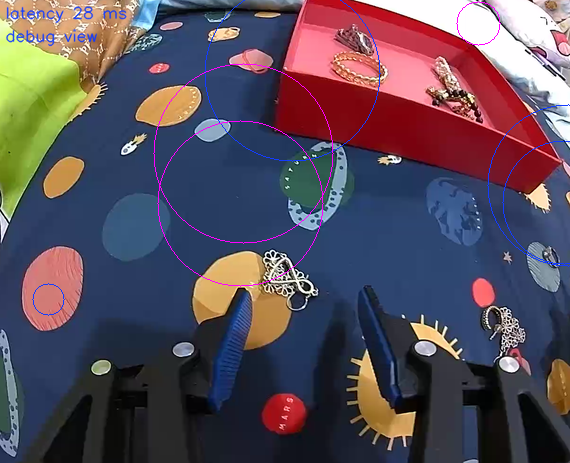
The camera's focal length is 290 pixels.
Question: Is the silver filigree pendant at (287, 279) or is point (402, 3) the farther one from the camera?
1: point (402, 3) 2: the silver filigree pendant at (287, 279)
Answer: 1: point (402, 3)

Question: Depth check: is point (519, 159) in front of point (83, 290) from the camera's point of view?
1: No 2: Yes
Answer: 1: No

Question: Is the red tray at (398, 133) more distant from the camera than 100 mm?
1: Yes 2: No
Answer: 1: Yes

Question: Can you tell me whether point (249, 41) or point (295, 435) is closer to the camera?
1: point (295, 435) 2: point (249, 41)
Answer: 1: point (295, 435)

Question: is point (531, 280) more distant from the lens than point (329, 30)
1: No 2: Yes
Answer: 1: No

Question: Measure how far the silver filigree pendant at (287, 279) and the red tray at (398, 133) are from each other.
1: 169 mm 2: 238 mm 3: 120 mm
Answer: 3: 120 mm

